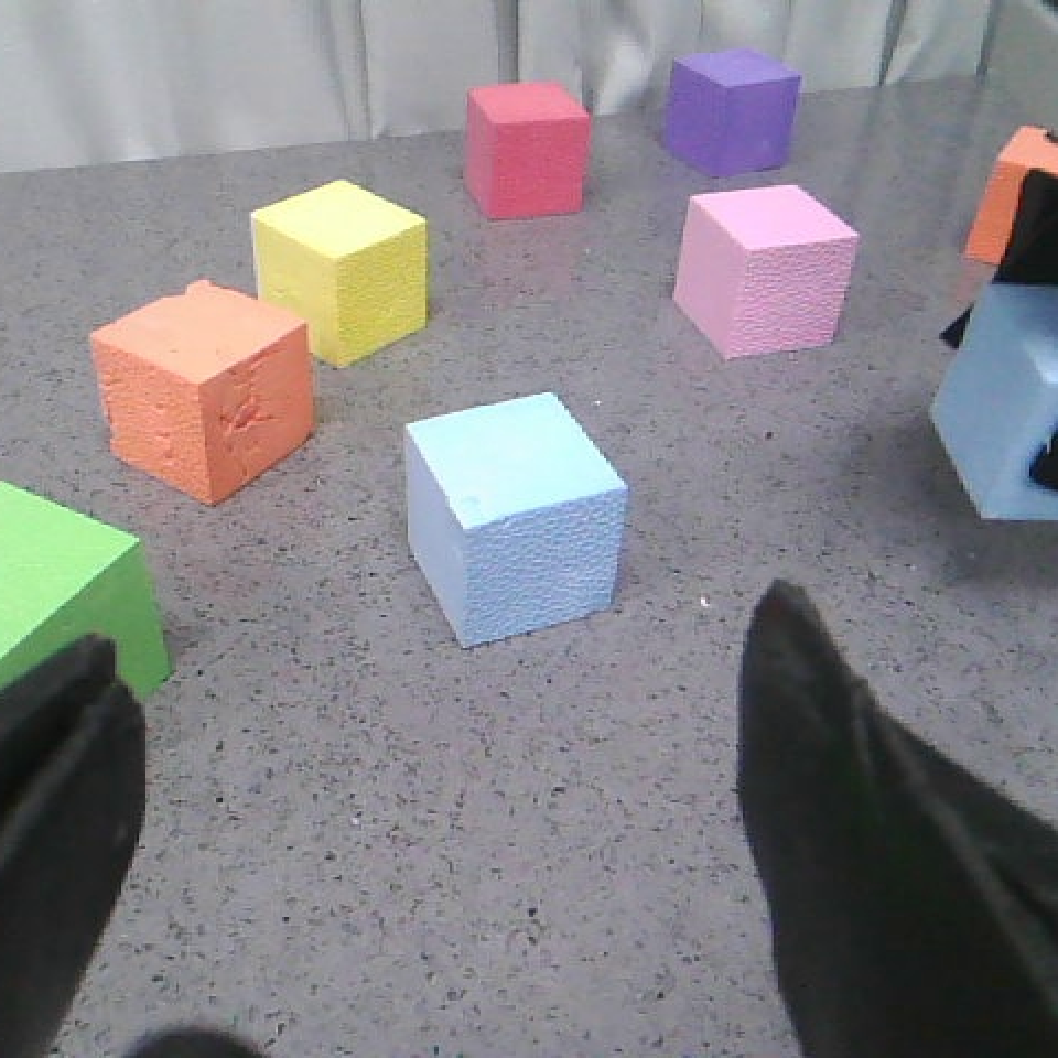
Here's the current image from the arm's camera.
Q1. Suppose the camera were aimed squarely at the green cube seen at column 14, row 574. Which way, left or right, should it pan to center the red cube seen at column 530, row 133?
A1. Right

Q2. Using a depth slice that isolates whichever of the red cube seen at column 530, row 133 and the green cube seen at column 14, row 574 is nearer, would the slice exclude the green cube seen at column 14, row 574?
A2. No

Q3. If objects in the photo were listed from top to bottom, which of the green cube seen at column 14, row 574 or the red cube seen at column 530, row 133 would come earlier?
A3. The red cube

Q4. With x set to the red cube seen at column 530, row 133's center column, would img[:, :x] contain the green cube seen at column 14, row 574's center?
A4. Yes

